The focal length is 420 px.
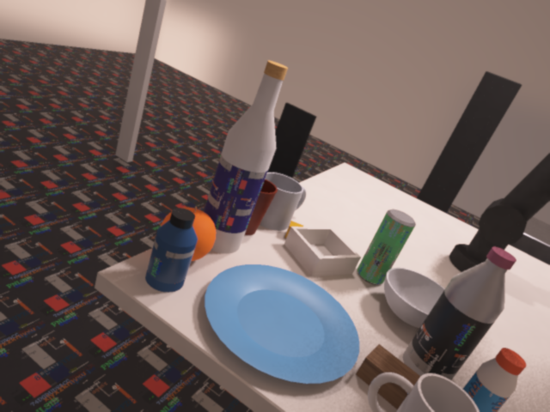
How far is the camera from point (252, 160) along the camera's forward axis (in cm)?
60.7

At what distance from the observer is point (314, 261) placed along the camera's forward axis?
27.54 inches

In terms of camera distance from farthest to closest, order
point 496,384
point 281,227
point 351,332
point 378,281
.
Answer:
point 281,227 > point 378,281 > point 351,332 > point 496,384

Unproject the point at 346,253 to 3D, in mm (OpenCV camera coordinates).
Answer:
(132, 87, 766)

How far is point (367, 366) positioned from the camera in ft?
1.724

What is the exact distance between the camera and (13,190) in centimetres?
214.6

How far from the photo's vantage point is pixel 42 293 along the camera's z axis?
163.0 cm

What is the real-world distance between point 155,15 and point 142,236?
1.322 m

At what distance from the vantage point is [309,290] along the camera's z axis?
64.7cm

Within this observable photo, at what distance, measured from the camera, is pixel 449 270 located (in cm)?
92.0

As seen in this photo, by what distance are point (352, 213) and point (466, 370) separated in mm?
468

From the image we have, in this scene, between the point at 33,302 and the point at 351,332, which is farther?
the point at 33,302

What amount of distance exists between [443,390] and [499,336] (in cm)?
36.6

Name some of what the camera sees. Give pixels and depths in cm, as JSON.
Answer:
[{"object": "tray", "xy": [324, 246], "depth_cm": 81.1}, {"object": "mug", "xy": [283, 202], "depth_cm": 77.9}, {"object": "bottle", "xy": [244, 164], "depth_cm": 60.9}]

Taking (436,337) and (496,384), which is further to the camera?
(436,337)

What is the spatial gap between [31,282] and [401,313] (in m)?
1.542

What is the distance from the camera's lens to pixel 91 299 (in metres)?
1.684

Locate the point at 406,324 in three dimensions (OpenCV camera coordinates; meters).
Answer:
(0.214, 0.192, 0.679)
